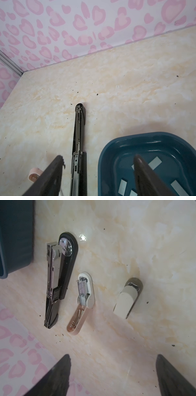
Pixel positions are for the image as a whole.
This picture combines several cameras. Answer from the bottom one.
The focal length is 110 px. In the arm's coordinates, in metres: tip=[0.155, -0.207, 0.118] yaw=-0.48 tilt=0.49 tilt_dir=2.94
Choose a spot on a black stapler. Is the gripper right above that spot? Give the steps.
Black stapler: at (68, 267)
Spot straight below the gripper: (142, 294)
Offset right in the picture: about -0.145 m
Offset up in the picture: about 0.020 m
Picture right, in the arm's axes = (cos(yaw), sin(yaw)) = (cos(-0.48), sin(-0.48)) = (0.887, -0.462)
Picture up, in the arm's axes = (-sin(yaw), cos(yaw)) = (0.462, 0.887)
Move = offset right * picture right + offset up * picture up = -0.145 * (0.887, -0.462) + 0.020 * (0.462, 0.887) = (-0.119, 0.085) m
Goal = tip + move = (0.155, -0.207) + (-0.119, 0.085) = (0.036, -0.122) m
Length of the move = sqrt((-0.119)^2 + 0.085^2) = 0.146 m
Lined up (within 0.02 m)? 0.146 >= 0.02, so no
